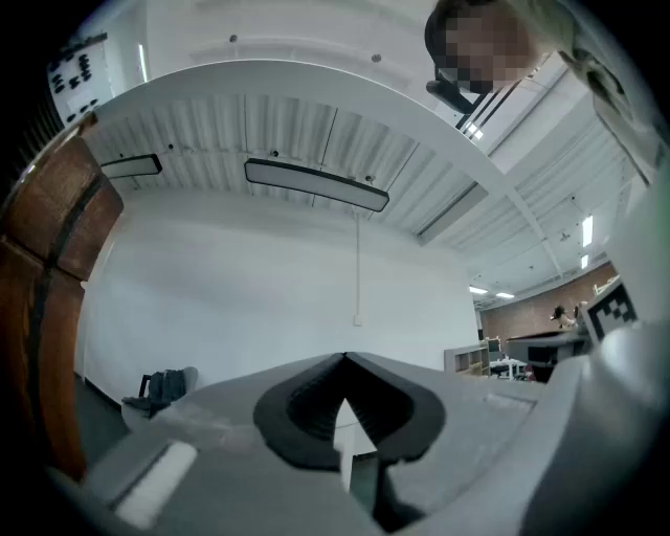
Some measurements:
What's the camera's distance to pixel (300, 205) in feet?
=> 5.3
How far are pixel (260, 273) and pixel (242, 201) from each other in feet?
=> 2.8
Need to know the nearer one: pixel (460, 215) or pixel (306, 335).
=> pixel (306, 335)
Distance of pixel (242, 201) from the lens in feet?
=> 4.7
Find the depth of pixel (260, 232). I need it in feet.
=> 4.5
